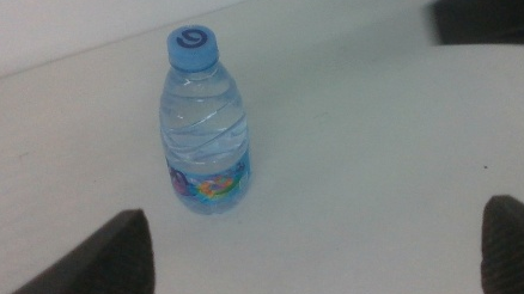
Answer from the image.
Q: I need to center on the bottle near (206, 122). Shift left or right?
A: Left
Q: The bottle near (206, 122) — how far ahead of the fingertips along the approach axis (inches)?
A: About 9.8 inches
